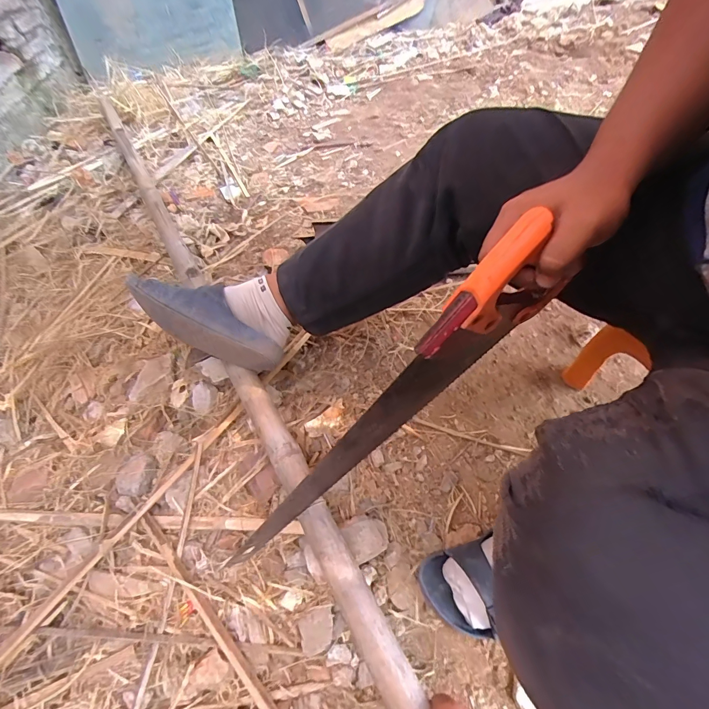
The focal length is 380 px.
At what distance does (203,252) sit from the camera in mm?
1038

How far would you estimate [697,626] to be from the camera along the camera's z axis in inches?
5.00

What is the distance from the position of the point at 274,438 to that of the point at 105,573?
0.991 ft

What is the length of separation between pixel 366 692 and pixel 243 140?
5.366 ft

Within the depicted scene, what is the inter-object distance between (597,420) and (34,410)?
886 mm

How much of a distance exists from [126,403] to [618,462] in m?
0.722

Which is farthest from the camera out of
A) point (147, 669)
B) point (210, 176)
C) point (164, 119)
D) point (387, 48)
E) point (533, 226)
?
point (387, 48)

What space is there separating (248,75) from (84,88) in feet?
2.495

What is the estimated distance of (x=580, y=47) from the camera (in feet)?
5.748

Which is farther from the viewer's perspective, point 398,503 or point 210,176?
point 210,176

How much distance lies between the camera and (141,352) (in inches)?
30.67

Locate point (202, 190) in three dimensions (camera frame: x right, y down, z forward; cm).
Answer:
(-47.6, -51.3, 119.8)

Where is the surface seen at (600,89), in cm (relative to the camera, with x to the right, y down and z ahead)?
(92.5, -99.7, 143.7)

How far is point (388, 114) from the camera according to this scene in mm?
1522

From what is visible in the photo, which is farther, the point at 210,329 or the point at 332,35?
the point at 332,35

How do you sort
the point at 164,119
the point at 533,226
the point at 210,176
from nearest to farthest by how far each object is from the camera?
the point at 533,226, the point at 210,176, the point at 164,119

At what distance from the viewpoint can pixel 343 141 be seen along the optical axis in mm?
1394

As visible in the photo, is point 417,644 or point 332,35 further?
point 332,35

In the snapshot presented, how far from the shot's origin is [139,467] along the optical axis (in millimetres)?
600

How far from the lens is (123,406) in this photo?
2.196 feet

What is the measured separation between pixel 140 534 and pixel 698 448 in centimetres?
64.5

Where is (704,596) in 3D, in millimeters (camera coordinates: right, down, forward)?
(118, 82, 129)

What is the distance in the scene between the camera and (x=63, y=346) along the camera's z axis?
75.7cm
